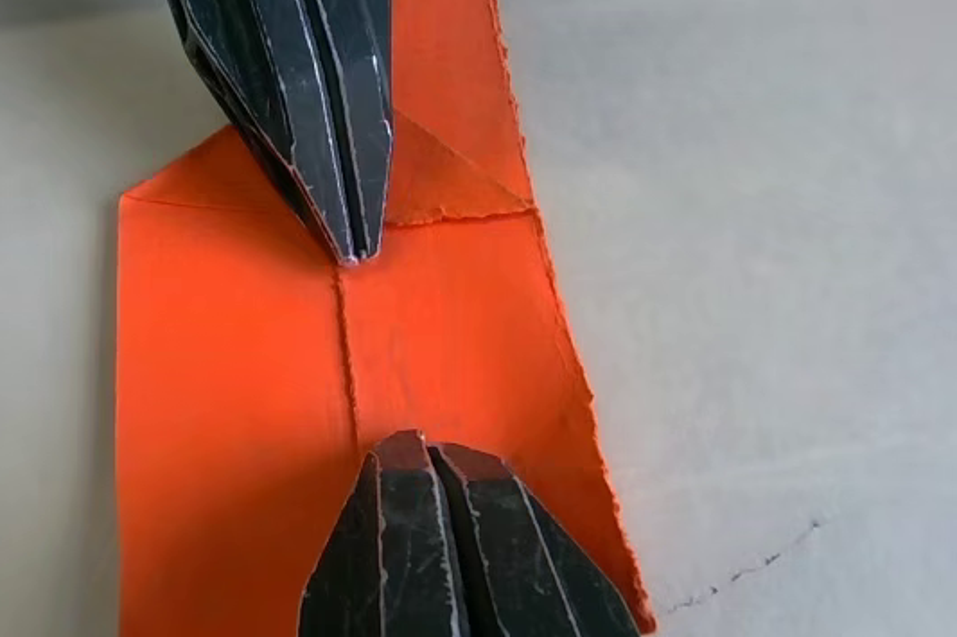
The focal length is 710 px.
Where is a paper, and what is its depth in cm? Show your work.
Pixel: (272, 361)
Opposite edges: (118, 398), (553, 286)
Apparent span = sqrt((553 - 118)**2 + (398 - 286)**2) = 449 px
Actual span ~ 7.2 cm
Depth = focal length * actual span / apparent span = 710 * 7.2 / 449 = 11.4 cm
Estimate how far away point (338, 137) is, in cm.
10.9
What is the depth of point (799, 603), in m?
0.105
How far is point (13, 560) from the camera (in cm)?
9.4
